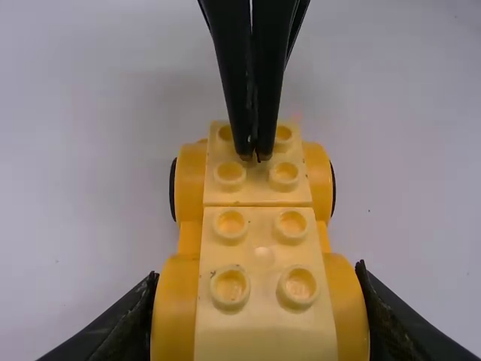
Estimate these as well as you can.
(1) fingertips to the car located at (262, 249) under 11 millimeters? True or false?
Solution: false
